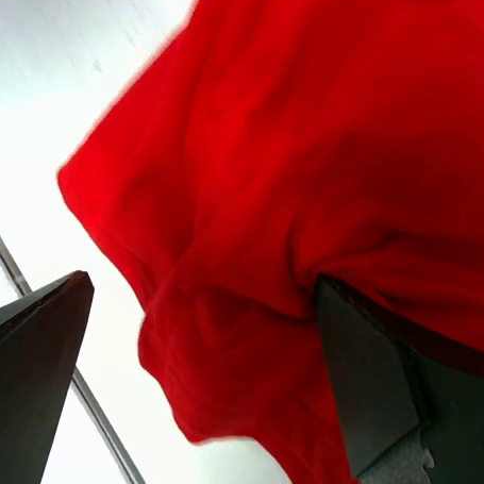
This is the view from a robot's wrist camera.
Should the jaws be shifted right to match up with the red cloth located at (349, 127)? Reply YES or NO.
YES

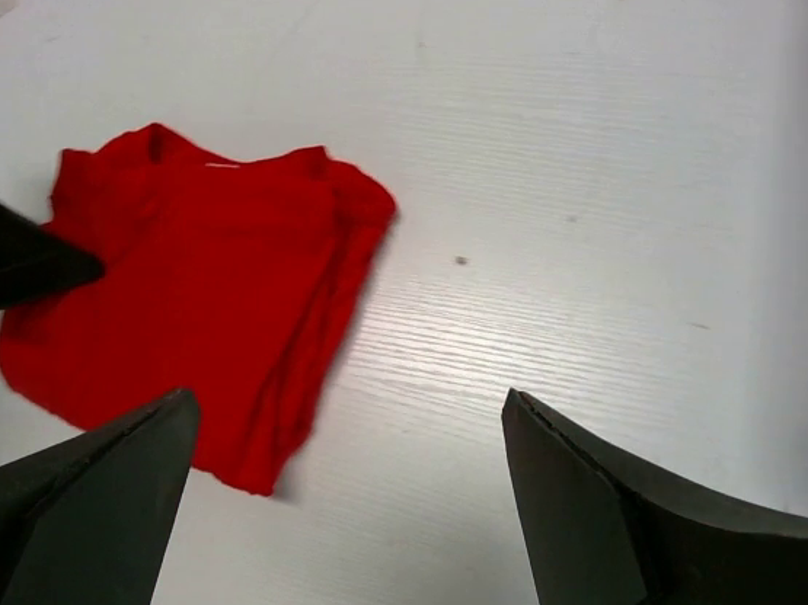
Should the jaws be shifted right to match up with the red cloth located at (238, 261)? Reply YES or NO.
NO

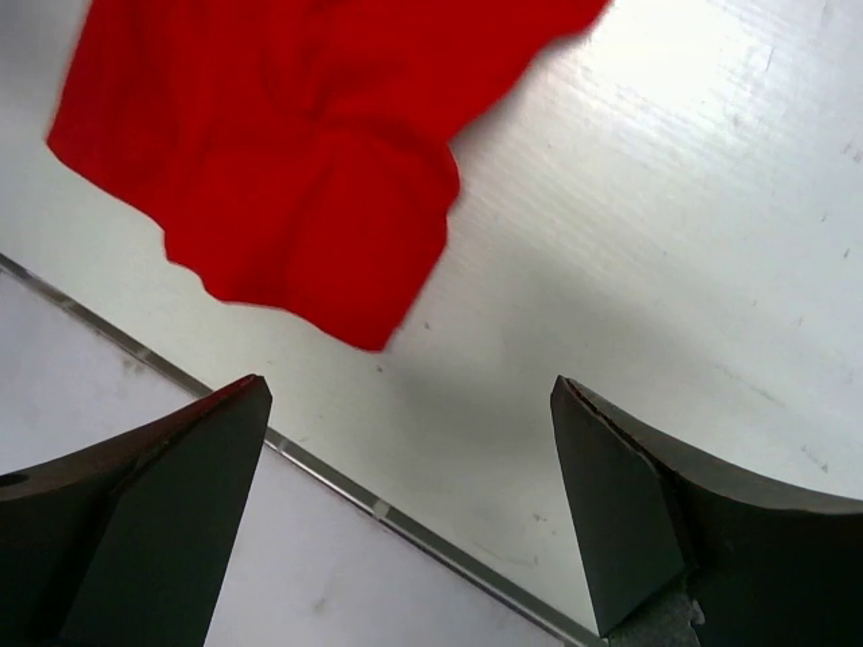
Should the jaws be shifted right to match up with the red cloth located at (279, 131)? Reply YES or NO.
NO

